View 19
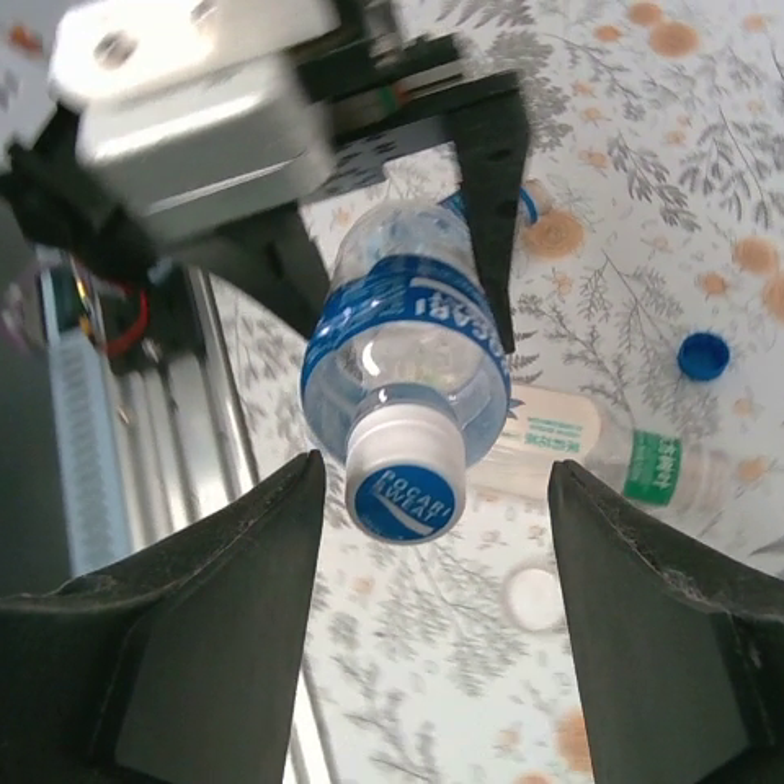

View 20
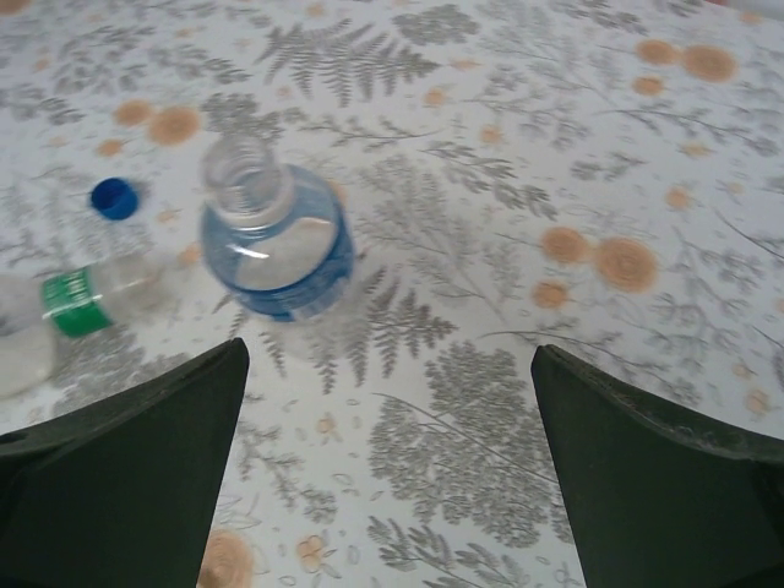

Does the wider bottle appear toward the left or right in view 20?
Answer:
left
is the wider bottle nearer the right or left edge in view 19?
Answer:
right
